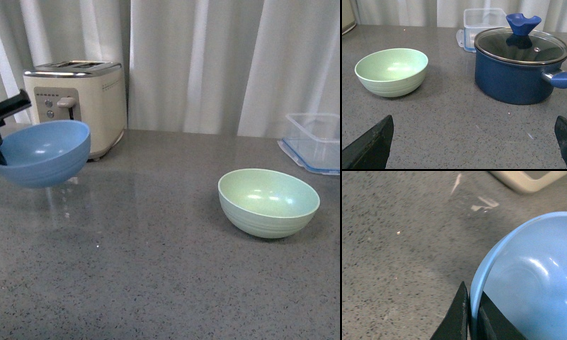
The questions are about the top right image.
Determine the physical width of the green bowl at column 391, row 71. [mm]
114 millimeters
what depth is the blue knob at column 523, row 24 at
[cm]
33.1 centimeters
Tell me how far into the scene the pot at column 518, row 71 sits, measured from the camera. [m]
0.309 meters
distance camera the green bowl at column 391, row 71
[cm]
42.3 centimeters
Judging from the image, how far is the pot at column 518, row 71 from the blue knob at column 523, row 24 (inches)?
3.3 inches
